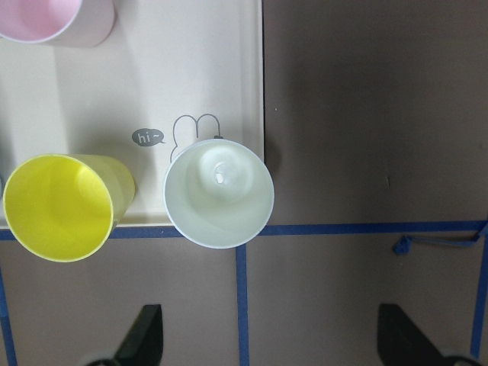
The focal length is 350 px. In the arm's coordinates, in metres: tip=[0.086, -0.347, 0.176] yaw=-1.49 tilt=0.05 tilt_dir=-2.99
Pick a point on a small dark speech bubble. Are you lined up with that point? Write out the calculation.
Small dark speech bubble: pixel (146, 137)
Spot straight below the gripper: (259, 216)
Gap right in the image ≈ -0.100 m
Gap up in the image ≈ 0.075 m
Image right, in the arm's axes = (cos(yaw), sin(yaw)) = (cos(-1.49), sin(-1.49)) = (0.081, -0.997)
Image up, in the arm's axes = (-sin(yaw), cos(yaw)) = (0.997, 0.081)
Move = gap right × image right + gap up × image up = -0.100 × (0.081, -0.997) + 0.075 × (0.997, 0.081) = (0.067, 0.106) m
Target = tip + move = (0.086, -0.347) + (0.067, 0.106) = (0.153, -0.241) m
Length of the move = √(0.067² + 0.106²) = 0.125 m
Lined up (within 0.02 m)? 0.125 ≥ 0.02, so no
